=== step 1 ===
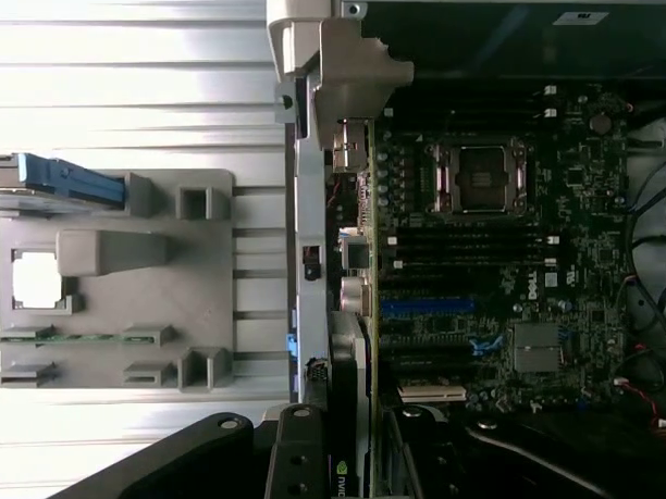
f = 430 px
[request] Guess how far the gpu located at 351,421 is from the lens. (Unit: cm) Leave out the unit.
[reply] 13.0
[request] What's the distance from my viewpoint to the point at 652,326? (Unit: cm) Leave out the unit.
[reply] 40.4
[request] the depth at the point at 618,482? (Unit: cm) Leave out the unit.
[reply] 7.7
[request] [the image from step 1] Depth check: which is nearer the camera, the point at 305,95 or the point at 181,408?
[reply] point at 305,95
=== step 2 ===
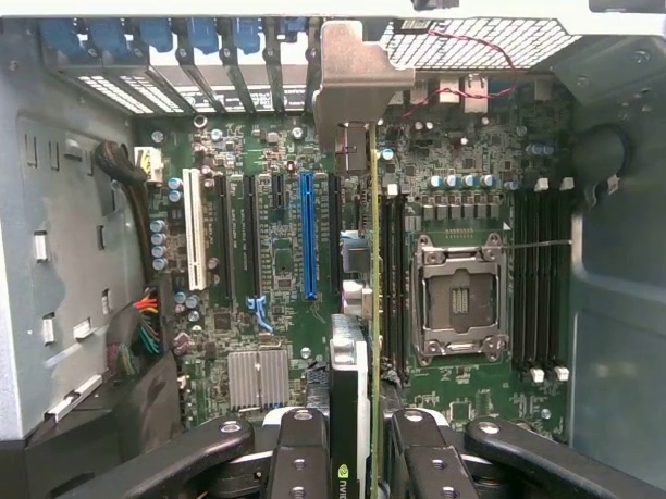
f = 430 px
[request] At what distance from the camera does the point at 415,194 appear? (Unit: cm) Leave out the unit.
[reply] 32.4
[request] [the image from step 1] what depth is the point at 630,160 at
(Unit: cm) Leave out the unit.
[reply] 41.4
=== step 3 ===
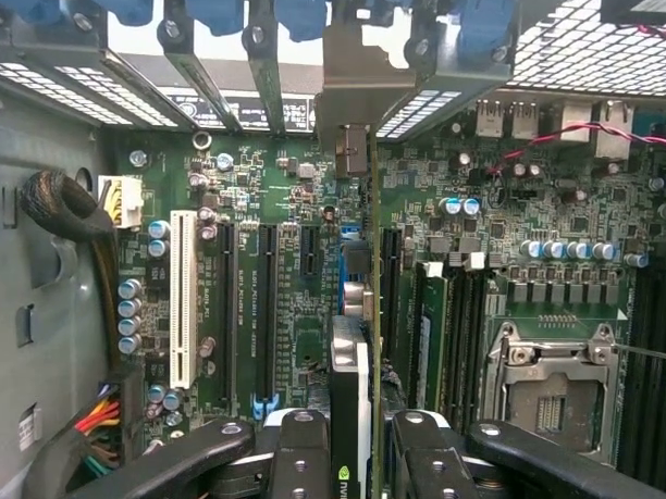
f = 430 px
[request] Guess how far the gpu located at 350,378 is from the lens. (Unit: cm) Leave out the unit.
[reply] 12.2
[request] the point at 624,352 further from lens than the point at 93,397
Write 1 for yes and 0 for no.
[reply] 1
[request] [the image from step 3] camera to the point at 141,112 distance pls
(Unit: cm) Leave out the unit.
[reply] 17.0
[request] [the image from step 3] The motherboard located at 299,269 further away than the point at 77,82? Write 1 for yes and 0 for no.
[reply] 1
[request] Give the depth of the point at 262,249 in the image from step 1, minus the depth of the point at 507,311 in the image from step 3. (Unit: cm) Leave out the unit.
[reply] 18.1
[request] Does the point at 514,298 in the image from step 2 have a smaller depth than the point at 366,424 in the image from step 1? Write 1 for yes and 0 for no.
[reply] 0
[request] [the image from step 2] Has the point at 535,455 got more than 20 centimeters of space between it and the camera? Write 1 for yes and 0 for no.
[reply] 0
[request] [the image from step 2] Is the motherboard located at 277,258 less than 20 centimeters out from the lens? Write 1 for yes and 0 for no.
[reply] 0
